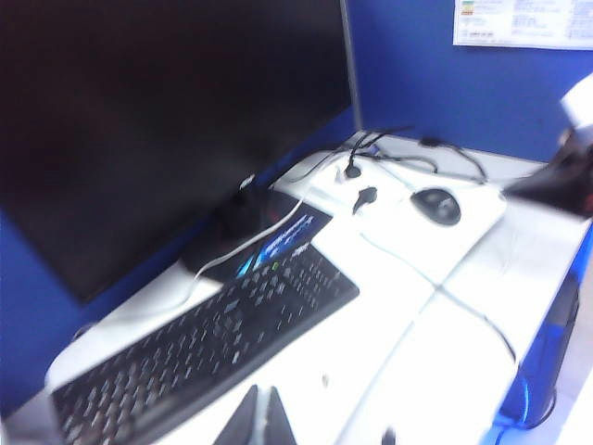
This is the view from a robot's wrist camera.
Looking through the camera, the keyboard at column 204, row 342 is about 23.8 in away.
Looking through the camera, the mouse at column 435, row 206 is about 28.7 in away.
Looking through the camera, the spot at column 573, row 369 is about 49.9 in away.
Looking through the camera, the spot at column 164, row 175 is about 23.1 in away.
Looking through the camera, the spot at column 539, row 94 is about 32.0 in away.
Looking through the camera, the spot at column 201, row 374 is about 22.5 in away.
